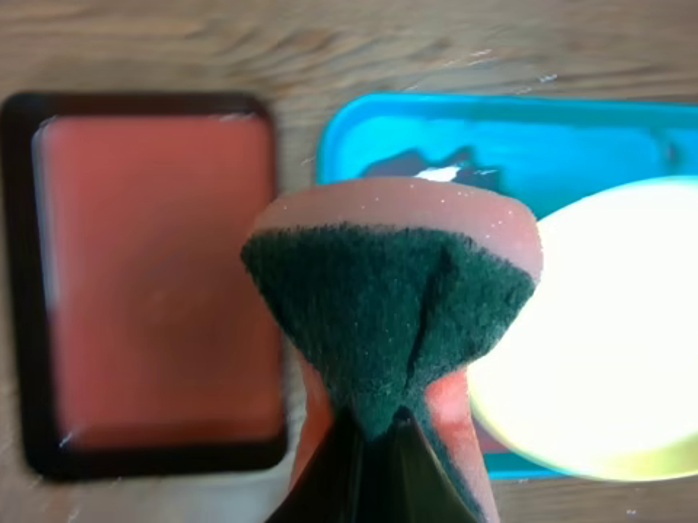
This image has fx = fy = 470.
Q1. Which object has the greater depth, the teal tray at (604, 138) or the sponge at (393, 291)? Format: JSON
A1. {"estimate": "teal tray"}

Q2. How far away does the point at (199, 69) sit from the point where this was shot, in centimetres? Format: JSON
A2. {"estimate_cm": 36.1}

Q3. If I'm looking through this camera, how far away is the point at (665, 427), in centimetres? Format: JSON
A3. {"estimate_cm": 27.0}

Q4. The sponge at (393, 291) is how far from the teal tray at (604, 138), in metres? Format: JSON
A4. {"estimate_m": 0.373}

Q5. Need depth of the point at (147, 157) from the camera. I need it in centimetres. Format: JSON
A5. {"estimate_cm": 35.9}

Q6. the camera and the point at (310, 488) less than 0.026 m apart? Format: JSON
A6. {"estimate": false}

